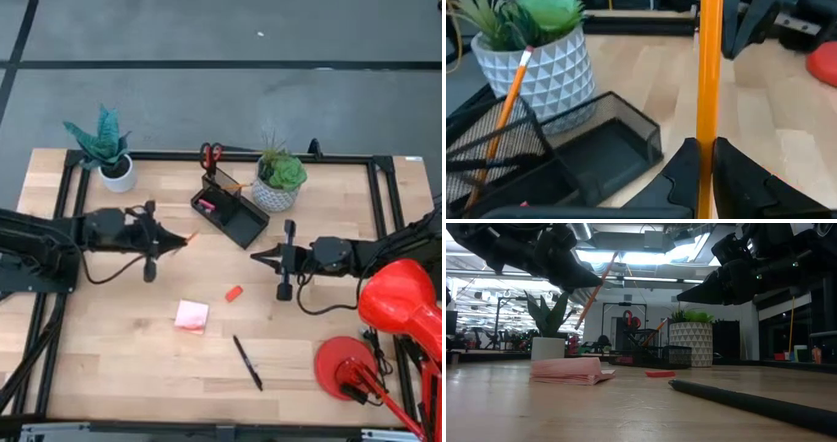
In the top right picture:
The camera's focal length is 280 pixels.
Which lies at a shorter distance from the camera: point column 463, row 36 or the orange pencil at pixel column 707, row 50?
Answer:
orange pencil at pixel column 707, row 50
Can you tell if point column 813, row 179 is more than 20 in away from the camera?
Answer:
no
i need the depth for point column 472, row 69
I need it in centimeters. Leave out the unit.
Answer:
244.7
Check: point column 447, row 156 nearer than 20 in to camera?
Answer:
yes
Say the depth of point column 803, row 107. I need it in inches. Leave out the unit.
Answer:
15.2
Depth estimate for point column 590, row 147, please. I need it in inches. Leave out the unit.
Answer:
14.2
